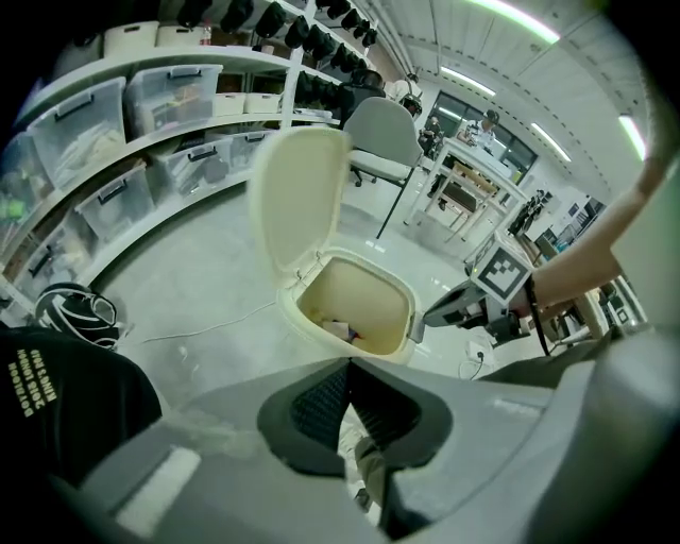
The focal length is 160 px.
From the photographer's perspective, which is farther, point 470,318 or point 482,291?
point 470,318

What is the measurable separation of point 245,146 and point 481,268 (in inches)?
56.87

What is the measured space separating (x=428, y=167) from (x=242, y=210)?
4.89 metres

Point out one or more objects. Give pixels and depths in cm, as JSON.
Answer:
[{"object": "bin", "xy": [395, 290], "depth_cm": 36.3}]

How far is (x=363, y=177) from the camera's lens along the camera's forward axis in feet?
6.12

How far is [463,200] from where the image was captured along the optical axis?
1120mm

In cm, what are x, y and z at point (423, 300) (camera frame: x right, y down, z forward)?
(47.3, 14.2, 89.7)

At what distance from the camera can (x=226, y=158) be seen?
73.5 centimetres

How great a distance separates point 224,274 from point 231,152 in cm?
87.4

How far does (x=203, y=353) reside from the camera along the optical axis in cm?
46.4

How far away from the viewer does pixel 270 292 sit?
0.69 metres

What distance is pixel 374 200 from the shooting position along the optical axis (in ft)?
5.00

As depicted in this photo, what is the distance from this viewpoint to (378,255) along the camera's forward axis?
1.03m

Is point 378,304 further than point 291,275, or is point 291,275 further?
point 378,304

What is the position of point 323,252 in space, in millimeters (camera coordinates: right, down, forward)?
(-47, -55, 360)

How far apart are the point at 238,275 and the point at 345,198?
114.3 cm

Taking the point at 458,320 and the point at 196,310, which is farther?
the point at 196,310

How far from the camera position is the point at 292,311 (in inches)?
10.27
